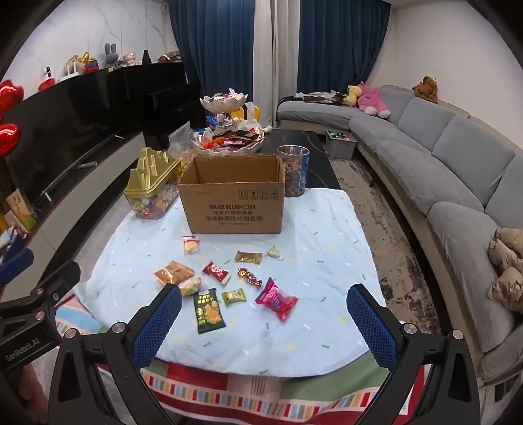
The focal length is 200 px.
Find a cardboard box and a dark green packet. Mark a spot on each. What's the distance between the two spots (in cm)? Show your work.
Cardboard box: pixel (232, 196), depth ≈ 42.4 cm
Dark green packet: pixel (210, 310), depth ≈ 34.7 cm
Gap in the image plane ≈ 22.5 cm
Depth gap = 42.4 - 34.7 = 7.7 cm
Total distance = sqrt(gap in the image plane^2 + depth gap^2) = sqrt(22.5^2 + 7.7^2) = 23.8 cm
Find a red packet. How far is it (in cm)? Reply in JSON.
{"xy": [216, 271], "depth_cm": 40.4}
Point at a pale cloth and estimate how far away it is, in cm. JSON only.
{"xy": [310, 229], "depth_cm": 52.1}
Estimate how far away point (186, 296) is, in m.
0.375
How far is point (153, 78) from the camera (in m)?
1.564
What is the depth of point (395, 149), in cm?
101.8
